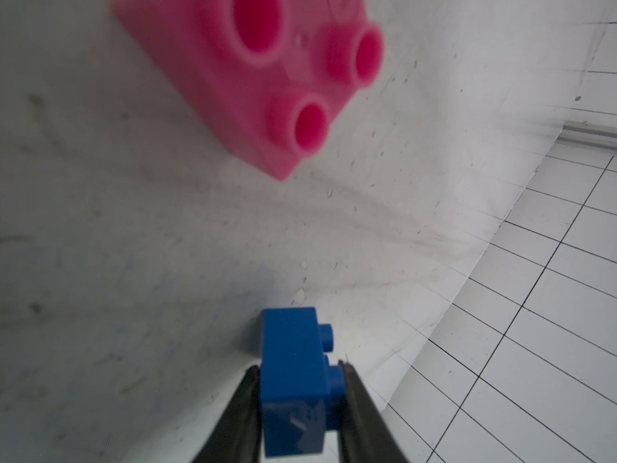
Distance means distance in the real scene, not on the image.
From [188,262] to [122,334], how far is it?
0.021 m

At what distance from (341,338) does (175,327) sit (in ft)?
0.377

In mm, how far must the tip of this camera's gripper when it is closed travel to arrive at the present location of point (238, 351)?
25

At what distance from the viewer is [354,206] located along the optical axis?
0.107 m

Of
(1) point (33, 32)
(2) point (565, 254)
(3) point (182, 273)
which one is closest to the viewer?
(1) point (33, 32)

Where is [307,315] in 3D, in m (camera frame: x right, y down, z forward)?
(-0.001, 0.028, 0.093)

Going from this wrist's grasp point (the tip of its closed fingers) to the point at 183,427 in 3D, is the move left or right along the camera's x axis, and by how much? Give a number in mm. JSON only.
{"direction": "left", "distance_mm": 41}

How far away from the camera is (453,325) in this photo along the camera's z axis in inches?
20.61

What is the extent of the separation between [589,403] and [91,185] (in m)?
0.671

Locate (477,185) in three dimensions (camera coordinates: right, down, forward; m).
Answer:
(0.158, -0.040, 0.250)

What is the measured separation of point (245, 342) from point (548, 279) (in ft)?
1.999

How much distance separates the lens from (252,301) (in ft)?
0.286

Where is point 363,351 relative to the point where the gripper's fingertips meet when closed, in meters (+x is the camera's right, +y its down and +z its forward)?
(0.046, 0.038, 0.112)

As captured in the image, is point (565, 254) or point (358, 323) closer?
point (358, 323)

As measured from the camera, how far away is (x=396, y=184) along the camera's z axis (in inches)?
4.93

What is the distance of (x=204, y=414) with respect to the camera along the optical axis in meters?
0.094

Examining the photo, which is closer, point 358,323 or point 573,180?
point 358,323

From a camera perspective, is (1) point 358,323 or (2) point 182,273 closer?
(2) point 182,273

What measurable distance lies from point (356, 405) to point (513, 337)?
0.563 meters

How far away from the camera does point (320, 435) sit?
0.248ft

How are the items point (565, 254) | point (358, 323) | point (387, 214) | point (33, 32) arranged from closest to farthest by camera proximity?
point (33, 32) → point (387, 214) → point (358, 323) → point (565, 254)

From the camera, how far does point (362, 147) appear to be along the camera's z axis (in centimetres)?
9.4

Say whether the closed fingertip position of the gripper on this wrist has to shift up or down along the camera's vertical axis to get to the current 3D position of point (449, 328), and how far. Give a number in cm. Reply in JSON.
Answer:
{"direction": "down", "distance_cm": 12.9}

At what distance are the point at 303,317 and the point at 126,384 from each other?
53 millimetres

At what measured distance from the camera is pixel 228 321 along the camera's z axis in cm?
8.3

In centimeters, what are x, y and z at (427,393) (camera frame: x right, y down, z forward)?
(22.7, 28.8, 50.3)

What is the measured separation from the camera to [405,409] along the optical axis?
508 mm
